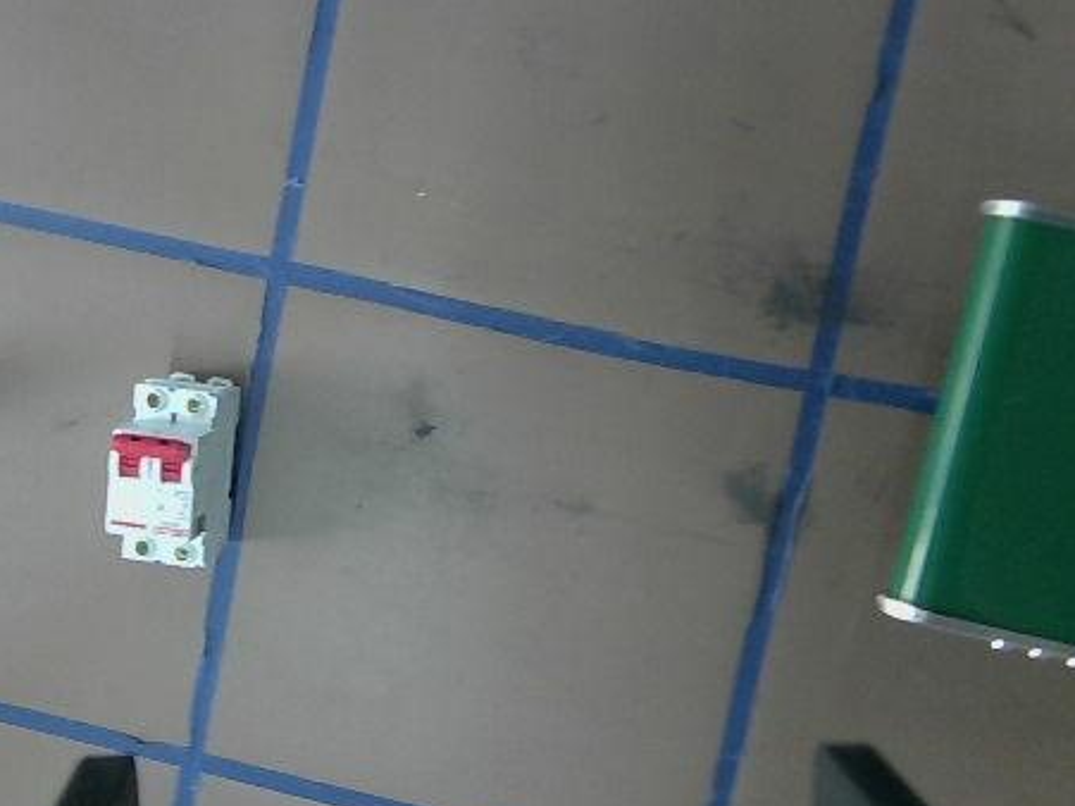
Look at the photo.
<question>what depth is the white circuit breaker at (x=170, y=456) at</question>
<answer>Approximately 44.8 cm</answer>
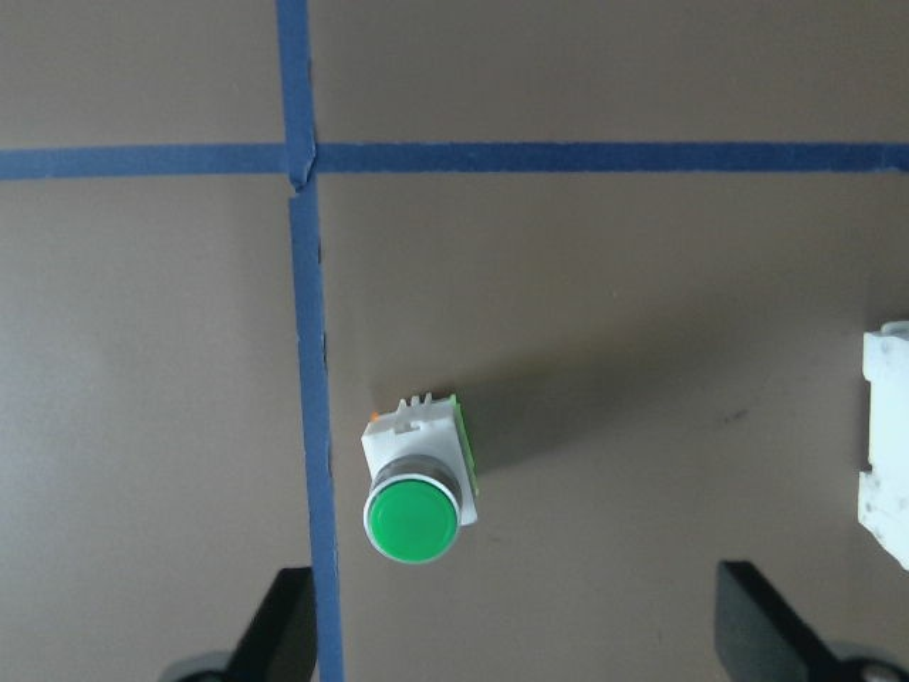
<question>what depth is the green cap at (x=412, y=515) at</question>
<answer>Approximately 17.8 cm</answer>
